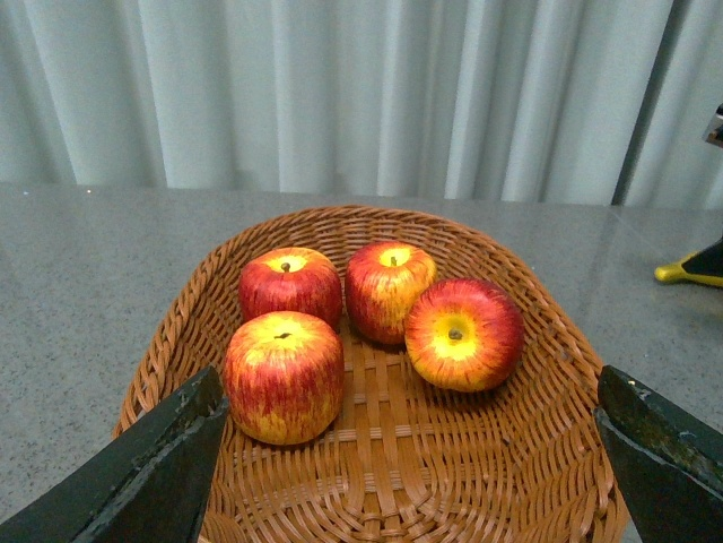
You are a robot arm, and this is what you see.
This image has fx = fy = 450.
Measured from the camera, the closer of the surface at (565, 463) and the surface at (296, 100) is the surface at (565, 463).
The estimated distance from the surface at (565, 463) to the surface at (296, 100) is 20.9 in.
The scene depth at the surface at (456, 215) is 23.8 in.
